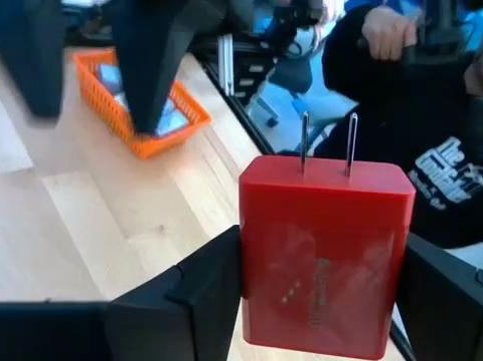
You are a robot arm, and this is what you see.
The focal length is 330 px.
Euclidean distance, fingertips → the red plug-in charger block at <322, 254>?
Answer:
2.0 centimetres
